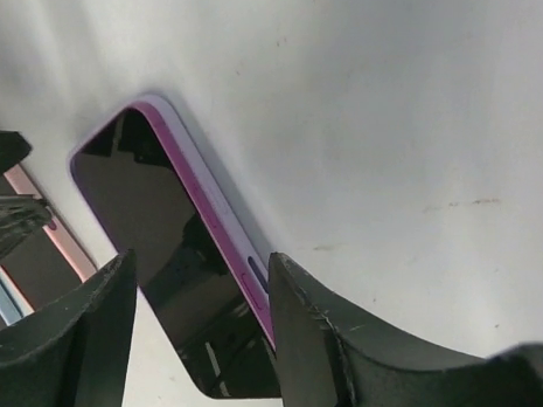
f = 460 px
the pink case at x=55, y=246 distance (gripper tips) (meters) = 0.150
